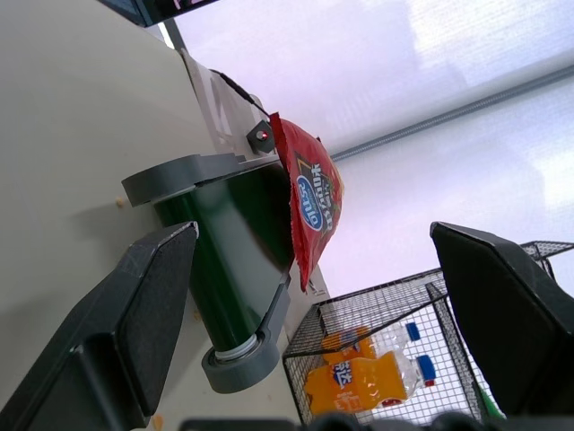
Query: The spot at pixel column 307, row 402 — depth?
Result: 429 millimeters
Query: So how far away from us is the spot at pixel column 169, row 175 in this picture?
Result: 163 millimeters
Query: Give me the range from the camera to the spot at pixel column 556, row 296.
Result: 65 millimeters
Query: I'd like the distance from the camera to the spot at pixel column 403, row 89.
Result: 849 millimeters
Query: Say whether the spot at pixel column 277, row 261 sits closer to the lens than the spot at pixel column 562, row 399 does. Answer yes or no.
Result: no
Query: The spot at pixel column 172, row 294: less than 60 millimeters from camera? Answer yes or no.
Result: no
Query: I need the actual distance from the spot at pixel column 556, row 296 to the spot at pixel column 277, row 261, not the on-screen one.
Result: 201 millimeters
